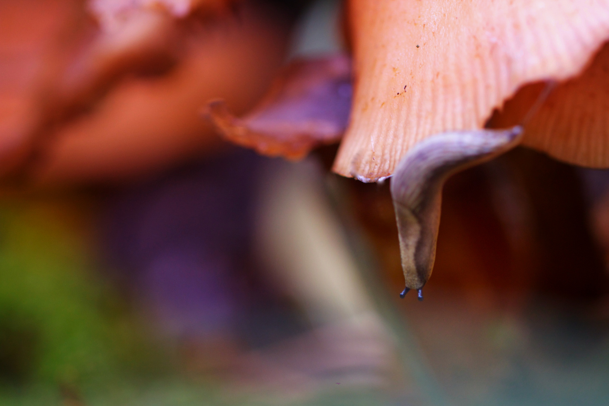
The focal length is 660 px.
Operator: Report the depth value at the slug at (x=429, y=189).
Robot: Approx. 7.5 cm
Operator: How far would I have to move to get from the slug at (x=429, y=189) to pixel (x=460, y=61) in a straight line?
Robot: Approx. 1.9 cm
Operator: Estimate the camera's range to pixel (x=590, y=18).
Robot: Approx. 7.6 cm
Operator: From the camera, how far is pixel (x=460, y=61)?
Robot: Approx. 8.3 cm
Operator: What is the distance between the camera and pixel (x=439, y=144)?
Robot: Approx. 7.3 cm
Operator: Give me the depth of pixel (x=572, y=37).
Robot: Approx. 7.6 cm
